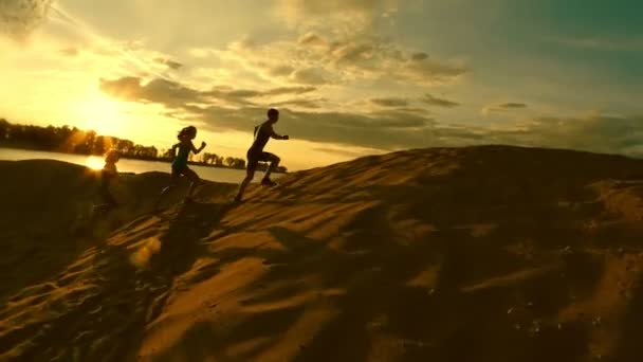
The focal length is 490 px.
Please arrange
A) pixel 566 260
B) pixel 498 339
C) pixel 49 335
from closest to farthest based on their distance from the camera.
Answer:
pixel 498 339
pixel 566 260
pixel 49 335

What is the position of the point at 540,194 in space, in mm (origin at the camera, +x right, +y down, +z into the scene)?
(2267, 137, 5051)

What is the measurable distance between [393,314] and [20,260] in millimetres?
6395

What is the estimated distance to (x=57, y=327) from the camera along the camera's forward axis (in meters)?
4.40

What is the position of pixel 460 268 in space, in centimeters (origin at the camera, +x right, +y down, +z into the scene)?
(105, 66, 368)

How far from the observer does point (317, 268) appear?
13.7ft

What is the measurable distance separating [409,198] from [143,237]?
4.04 meters

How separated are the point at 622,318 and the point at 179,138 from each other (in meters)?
7.51

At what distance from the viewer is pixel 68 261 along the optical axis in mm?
7137

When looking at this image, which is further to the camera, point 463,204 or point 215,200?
point 215,200

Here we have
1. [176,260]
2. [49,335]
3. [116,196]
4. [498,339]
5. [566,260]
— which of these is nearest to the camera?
[498,339]

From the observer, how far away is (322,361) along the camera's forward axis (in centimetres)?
300

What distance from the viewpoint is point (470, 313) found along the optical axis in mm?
3135

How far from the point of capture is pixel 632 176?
18.5 feet

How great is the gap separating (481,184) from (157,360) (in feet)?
12.5

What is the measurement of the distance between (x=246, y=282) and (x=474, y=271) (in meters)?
1.90

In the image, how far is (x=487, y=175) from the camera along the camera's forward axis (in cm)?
582

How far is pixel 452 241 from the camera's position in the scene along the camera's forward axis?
4102 millimetres

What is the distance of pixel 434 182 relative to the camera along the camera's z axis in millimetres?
5832

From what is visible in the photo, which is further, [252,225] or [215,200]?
[215,200]

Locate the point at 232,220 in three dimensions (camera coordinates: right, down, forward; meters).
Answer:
(-1.31, 0.58, 7.15)

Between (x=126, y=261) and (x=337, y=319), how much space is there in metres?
3.72

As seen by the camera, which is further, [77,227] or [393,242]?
[77,227]
